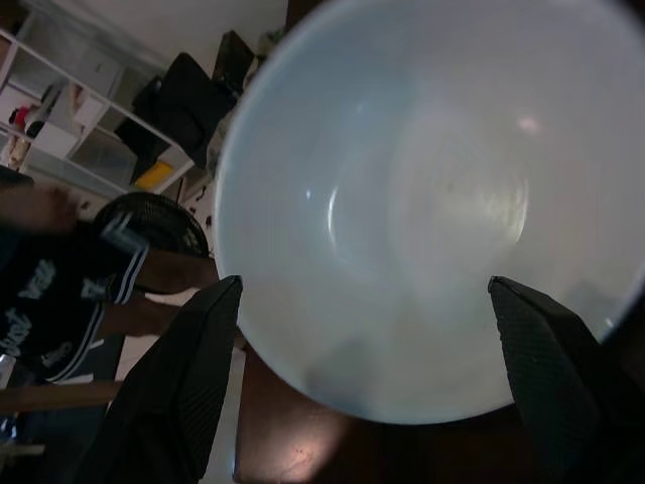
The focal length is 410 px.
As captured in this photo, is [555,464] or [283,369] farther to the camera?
[283,369]

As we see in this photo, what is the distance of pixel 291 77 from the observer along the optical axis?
181mm

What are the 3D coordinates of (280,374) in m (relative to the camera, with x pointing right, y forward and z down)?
(-0.016, 0.156, 0.053)

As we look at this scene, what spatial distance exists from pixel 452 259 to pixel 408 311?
0.108 ft

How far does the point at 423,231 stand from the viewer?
6.61 inches

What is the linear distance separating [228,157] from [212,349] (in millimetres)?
122

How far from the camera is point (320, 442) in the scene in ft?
0.650

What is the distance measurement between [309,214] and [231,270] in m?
0.042

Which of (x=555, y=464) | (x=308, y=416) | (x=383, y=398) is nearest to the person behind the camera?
(x=555, y=464)

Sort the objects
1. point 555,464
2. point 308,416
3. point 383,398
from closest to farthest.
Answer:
point 555,464, point 383,398, point 308,416

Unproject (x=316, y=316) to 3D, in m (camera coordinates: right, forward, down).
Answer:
(-0.003, 0.174, 0.034)

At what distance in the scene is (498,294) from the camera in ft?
0.335

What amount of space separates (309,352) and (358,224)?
58mm

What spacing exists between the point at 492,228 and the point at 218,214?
111mm

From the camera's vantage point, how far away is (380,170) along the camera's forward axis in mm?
174

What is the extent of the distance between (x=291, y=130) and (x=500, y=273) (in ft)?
0.357

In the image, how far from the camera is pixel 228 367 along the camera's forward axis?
9.5cm

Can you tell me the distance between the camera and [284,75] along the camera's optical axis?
0.177 meters

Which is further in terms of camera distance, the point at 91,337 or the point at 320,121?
the point at 91,337

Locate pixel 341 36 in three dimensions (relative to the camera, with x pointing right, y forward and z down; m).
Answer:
(0.006, 0.143, -0.070)

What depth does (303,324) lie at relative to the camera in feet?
0.561

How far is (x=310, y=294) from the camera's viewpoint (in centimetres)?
17.7
